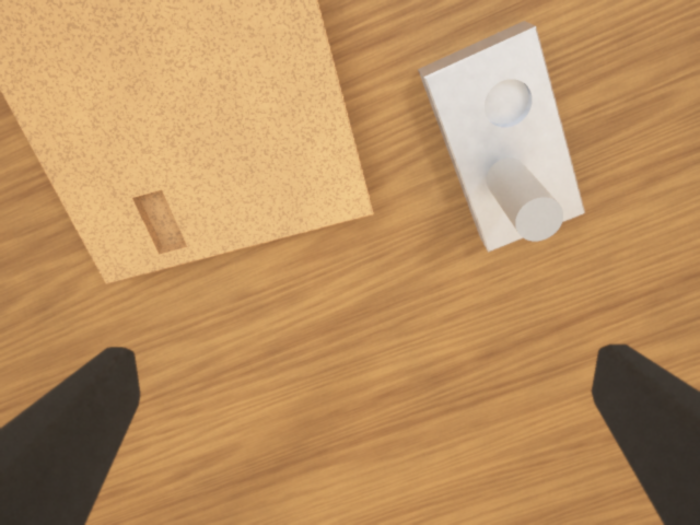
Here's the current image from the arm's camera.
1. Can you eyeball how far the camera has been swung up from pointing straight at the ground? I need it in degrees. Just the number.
30
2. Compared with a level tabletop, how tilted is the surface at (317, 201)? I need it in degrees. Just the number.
0
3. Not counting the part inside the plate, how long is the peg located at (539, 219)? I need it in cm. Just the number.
3
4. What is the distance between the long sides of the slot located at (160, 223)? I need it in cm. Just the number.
1
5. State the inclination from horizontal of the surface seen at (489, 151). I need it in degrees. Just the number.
0
